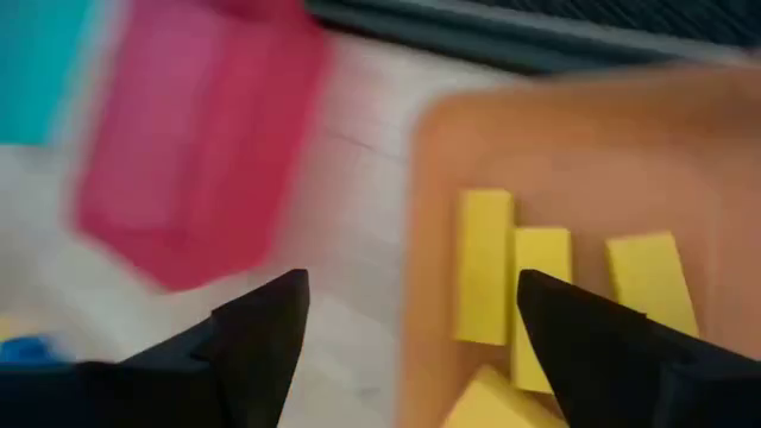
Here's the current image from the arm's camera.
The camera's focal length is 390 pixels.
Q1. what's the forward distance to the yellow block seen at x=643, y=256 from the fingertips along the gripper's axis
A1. Still 4.6 centimeters.

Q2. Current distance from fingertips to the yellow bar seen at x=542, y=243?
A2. It's 8.8 centimeters.

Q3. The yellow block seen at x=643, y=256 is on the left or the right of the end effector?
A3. The answer is right.

